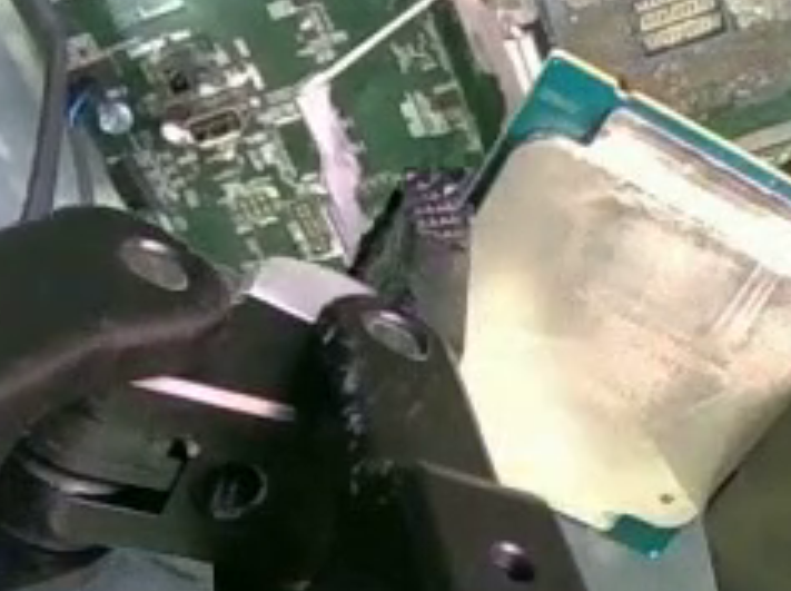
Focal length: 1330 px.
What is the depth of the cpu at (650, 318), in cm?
15.4
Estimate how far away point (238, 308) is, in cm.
11.5
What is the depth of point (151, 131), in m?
0.321
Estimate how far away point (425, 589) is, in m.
0.082
